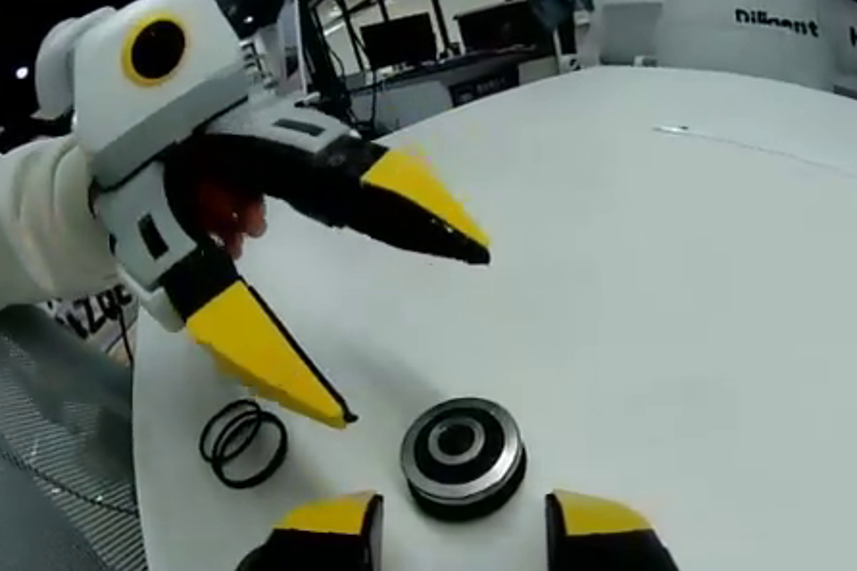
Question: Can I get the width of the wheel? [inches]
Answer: 1.6 inches

